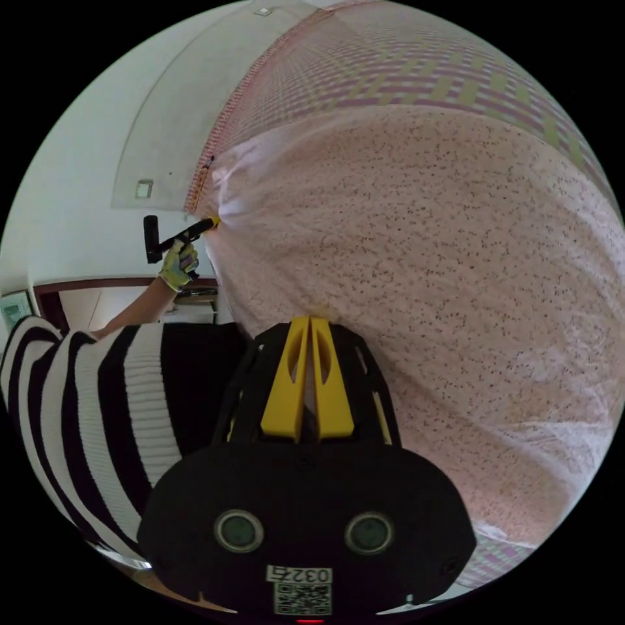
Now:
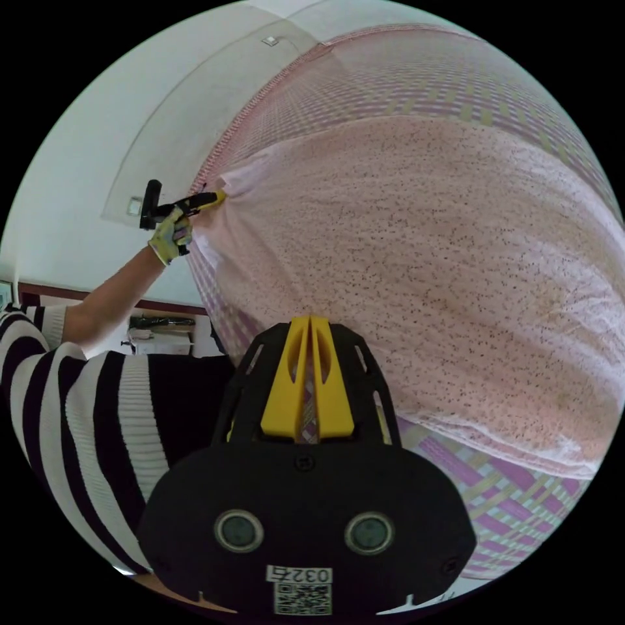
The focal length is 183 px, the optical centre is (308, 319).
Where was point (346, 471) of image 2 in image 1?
on the gripper
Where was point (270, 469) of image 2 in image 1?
on the gripper
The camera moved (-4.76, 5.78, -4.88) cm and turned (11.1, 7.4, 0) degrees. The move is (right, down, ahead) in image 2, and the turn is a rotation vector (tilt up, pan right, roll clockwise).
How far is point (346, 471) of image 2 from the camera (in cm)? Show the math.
Match in image 1: it moves with the camera, so can't triangulate
Estimated depth ≈ 4.1 cm
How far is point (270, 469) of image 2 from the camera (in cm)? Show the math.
Match in image 1: it moves with the camera, so can't triangulate
Estimated depth ≈ 4.1 cm
